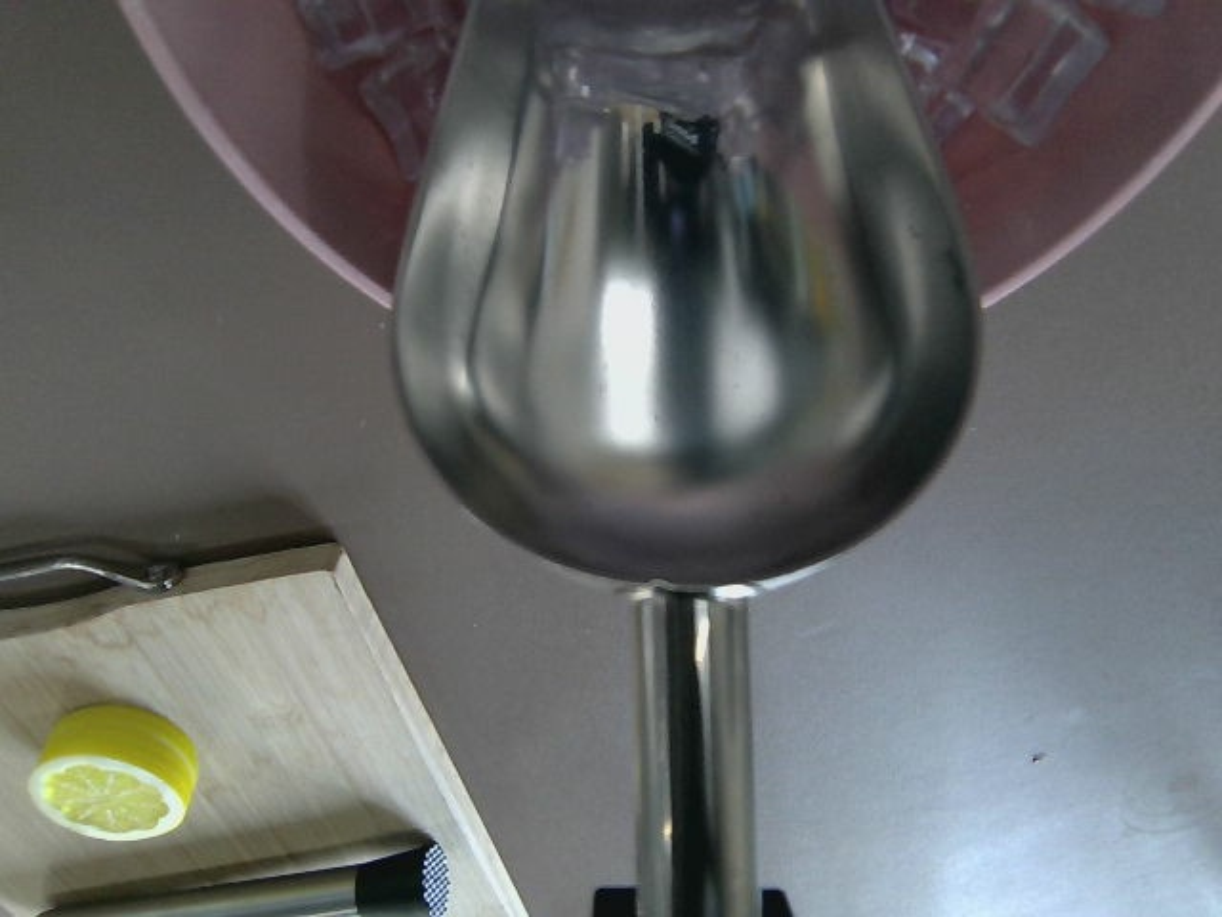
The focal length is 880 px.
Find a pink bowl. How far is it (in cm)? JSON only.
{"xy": [281, 123], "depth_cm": 17.7}
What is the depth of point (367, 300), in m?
0.274
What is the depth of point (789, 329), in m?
0.127
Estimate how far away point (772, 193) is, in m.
0.129
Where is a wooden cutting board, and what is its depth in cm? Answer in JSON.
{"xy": [270, 658], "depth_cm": 33.8}
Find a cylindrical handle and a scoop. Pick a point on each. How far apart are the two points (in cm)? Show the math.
Cylindrical handle: pixel (697, 791), depth ≈ 10.9 cm
Scoop: pixel (684, 295), depth ≈ 12.6 cm
Difference across the image ≈ 6.4 cm
Depth difference = 12.6 − 10.9 = 1.7 cm
Distance = √(difference across the image² + depth difference²) = √(6.4² + 1.7²) = 6.6 cm
